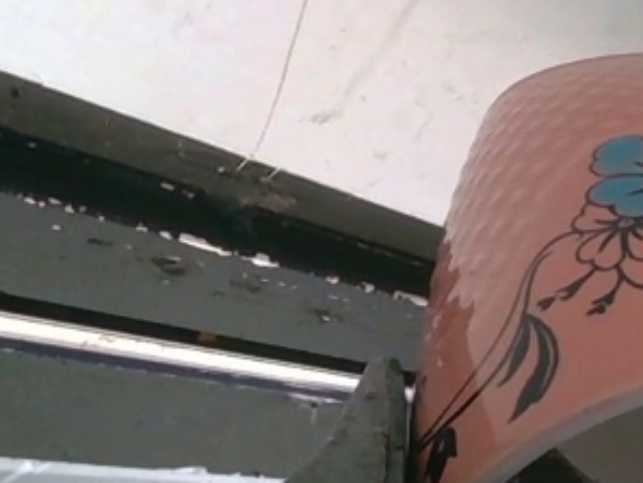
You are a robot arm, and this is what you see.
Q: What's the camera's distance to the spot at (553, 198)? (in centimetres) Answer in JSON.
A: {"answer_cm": 12.4}
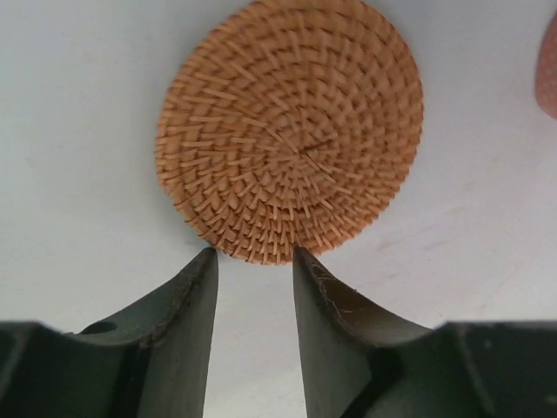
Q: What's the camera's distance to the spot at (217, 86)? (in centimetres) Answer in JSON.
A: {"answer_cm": 11.6}
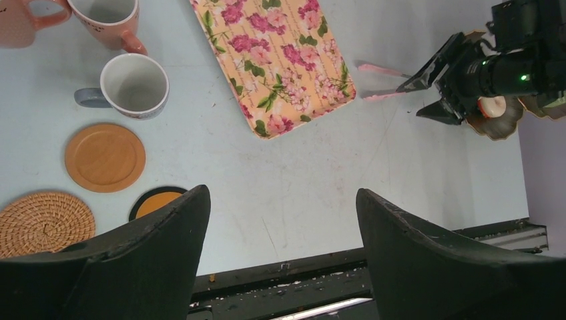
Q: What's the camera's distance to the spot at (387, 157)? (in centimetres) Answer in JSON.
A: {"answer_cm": 55.1}
